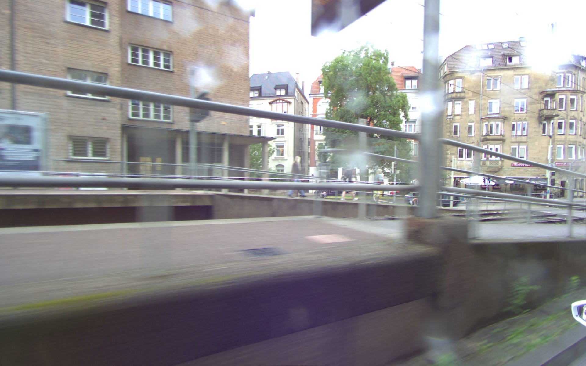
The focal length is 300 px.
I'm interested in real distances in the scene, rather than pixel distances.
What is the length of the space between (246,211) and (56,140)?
927 cm

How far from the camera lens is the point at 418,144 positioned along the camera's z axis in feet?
8.62

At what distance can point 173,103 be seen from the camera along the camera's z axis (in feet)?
5.18

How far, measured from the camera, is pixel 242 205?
1042cm

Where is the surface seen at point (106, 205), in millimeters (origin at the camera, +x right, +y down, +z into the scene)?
(-5410, 561, 8599)

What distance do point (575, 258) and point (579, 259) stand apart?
2.1 inches

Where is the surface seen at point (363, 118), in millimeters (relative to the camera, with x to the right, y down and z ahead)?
(994, -944, 4406)

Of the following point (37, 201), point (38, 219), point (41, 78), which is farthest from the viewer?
point (38, 219)

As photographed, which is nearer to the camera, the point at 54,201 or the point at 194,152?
the point at 194,152

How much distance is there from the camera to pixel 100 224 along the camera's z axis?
3.03 meters

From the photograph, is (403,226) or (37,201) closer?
(403,226)

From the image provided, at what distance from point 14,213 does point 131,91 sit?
8970 mm

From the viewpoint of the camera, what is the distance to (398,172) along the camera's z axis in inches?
101

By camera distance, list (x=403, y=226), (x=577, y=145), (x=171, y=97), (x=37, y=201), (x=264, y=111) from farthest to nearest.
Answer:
(x=577, y=145)
(x=37, y=201)
(x=403, y=226)
(x=264, y=111)
(x=171, y=97)

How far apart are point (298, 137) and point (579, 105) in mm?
45638

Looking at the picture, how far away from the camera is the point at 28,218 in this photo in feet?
25.7

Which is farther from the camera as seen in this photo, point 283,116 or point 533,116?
point 533,116

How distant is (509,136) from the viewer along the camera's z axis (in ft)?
150

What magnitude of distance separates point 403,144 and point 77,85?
2.21 m

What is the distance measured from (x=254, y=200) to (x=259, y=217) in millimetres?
6800

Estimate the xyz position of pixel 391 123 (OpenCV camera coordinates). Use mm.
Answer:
(8856, -5476, 27635)

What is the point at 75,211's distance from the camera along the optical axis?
829 centimetres

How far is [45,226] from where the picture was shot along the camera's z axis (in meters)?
2.81
